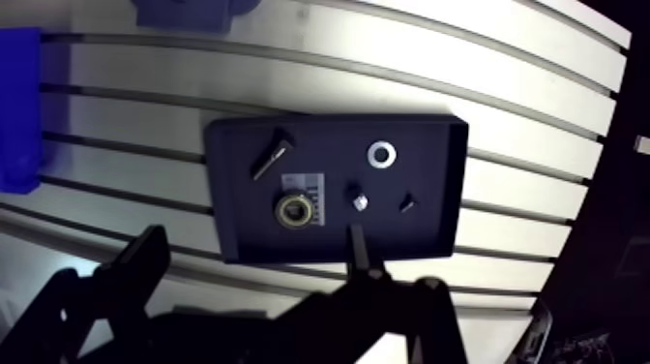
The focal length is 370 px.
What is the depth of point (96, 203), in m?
0.333
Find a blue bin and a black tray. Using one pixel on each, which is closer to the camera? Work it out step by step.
Blue bin: pixel (21, 139), depth ≈ 26.6 cm
Black tray: pixel (414, 234), depth ≈ 34.0 cm
Comparison: 26.6 < 34.0
Closer to the camera: blue bin
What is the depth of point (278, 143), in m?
0.298
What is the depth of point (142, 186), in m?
0.325
